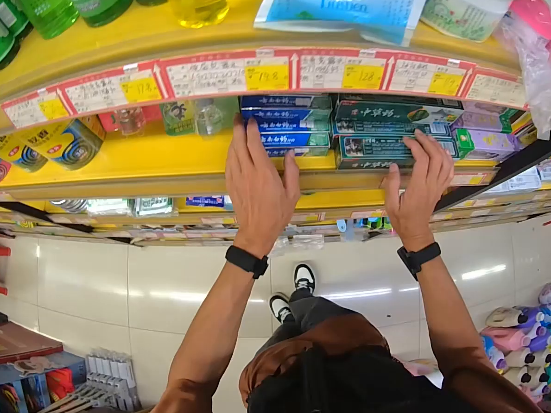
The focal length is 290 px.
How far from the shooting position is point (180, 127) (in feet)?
1.409

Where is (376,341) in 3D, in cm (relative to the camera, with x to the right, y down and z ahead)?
(20.1, 27.4, 50.1)

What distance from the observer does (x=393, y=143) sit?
0.382 metres

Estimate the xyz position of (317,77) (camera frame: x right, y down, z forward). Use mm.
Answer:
(30, -90, 184)

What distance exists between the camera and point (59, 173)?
42.7 cm

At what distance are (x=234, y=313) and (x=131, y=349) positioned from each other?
51.01 inches

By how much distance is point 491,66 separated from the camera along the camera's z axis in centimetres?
16.2

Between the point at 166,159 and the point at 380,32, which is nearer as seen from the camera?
the point at 380,32

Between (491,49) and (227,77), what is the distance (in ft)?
0.735

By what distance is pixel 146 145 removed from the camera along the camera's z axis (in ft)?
1.388

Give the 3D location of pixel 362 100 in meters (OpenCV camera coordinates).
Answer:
(0.116, -0.138, 0.344)

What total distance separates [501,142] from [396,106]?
0.227 metres

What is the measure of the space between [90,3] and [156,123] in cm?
28.3

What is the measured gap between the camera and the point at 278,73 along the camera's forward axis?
0.180m

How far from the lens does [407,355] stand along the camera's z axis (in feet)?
3.849

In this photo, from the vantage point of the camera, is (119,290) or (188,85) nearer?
(188,85)

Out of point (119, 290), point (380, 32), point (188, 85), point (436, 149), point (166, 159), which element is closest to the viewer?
point (380, 32)

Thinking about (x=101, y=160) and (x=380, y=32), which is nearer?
(x=380, y=32)

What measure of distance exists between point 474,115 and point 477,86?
0.275 meters

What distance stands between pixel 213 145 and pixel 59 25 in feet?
0.912

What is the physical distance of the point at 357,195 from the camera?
722 millimetres

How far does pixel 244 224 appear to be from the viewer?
396 mm

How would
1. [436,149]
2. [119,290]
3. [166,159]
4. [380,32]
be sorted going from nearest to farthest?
[380,32] < [436,149] < [166,159] < [119,290]
